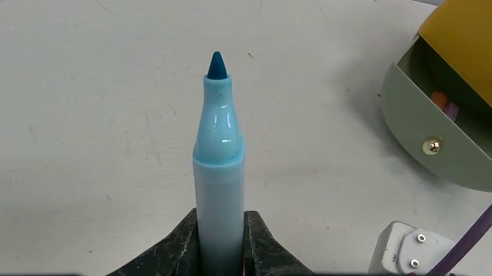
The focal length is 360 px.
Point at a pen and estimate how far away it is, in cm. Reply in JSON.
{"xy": [220, 147], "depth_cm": 9.7}
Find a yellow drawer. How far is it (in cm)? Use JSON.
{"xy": [469, 30], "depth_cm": 41.1}
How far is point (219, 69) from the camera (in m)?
0.093
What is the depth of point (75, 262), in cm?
30.7
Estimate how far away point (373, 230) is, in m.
0.432
